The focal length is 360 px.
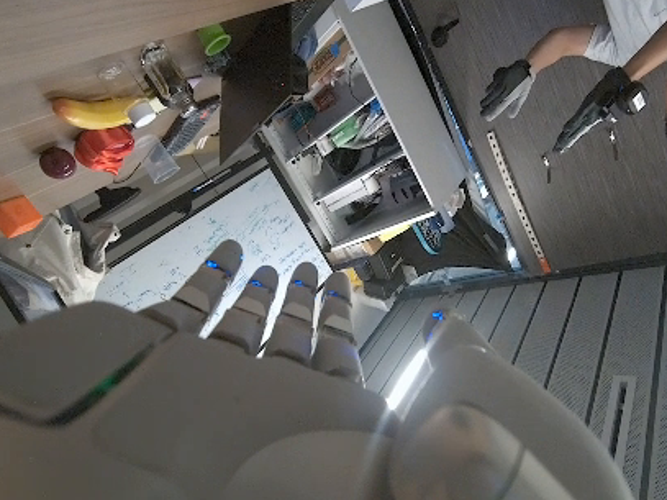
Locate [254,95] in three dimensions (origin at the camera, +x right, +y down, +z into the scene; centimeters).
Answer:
(-14.8, -27.2, 72.5)

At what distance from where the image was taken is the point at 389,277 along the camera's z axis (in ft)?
8.147

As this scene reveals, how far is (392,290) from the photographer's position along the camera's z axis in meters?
2.515

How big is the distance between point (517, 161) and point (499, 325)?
2.784ft

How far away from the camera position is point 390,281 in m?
2.498

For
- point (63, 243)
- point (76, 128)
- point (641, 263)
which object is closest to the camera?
point (76, 128)

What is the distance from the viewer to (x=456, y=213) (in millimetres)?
2150

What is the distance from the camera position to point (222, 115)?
0.851 metres

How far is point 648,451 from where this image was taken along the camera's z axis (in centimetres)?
111.7

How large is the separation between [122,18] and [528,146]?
1.786 metres

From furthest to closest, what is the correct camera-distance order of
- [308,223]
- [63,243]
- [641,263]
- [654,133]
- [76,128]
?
[308,223]
[641,263]
[654,133]
[63,243]
[76,128]

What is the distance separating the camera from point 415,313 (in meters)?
2.657

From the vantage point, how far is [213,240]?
1.973 meters

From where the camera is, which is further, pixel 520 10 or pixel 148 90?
pixel 520 10

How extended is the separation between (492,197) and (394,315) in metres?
1.195

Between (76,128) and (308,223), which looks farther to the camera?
(308,223)

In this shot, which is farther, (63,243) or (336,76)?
(336,76)

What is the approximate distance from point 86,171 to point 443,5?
1520mm

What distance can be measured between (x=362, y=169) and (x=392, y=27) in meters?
0.701

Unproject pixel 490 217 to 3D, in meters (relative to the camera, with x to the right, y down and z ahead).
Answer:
(0.917, -0.173, 2.054)

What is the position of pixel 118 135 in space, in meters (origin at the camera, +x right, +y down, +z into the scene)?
(-0.409, -0.202, 0.739)

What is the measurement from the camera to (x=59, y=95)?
1.869ft

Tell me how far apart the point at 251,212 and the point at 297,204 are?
31.5cm
